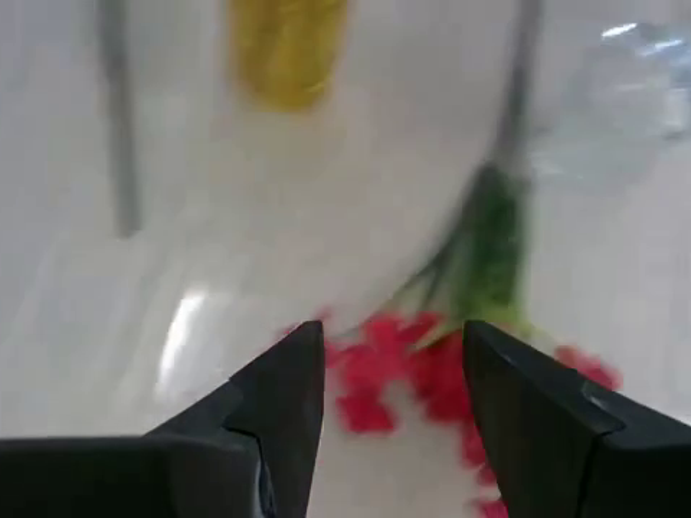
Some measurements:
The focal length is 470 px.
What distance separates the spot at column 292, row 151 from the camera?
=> Estimated at 0.280 meters.
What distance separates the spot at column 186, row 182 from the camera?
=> Estimated at 0.264 meters.
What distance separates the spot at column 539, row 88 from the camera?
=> Estimated at 0.326 meters.
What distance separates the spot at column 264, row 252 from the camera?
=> Estimated at 0.262 meters.
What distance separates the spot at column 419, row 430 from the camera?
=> Estimated at 0.253 meters.
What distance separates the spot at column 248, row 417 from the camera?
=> Estimated at 0.063 meters.
